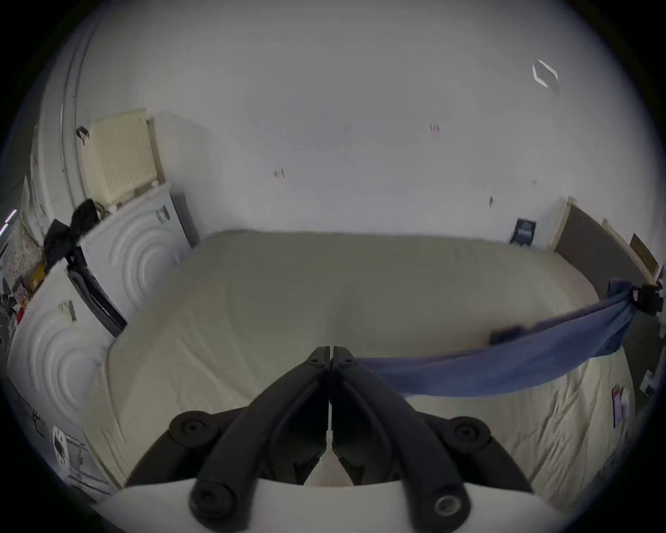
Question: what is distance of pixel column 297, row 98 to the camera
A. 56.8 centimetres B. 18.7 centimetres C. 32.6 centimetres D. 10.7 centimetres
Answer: A

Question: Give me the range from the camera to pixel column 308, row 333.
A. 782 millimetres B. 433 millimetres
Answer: B

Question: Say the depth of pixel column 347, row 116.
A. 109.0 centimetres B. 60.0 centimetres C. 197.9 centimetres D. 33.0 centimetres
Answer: B

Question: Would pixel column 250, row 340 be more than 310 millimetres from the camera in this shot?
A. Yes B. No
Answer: A

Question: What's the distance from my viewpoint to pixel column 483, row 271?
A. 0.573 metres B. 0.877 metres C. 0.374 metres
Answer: A

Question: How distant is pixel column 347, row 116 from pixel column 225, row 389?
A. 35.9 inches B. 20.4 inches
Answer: A

